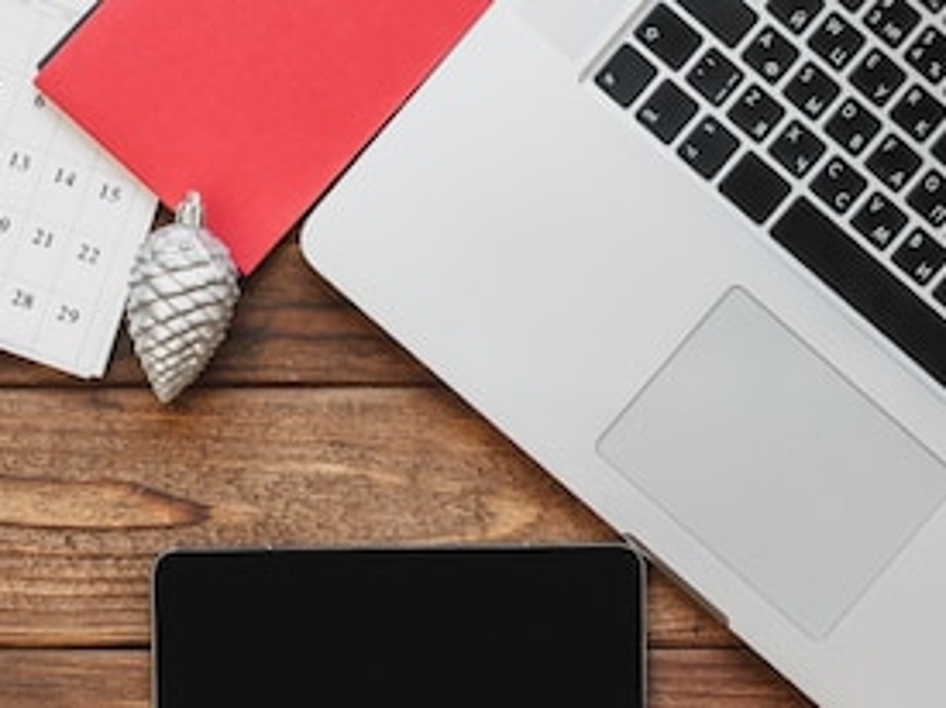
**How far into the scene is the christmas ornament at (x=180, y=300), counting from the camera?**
1.20 metres.

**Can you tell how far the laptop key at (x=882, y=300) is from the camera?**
1.20 metres.

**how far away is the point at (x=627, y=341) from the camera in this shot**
1.20 metres.

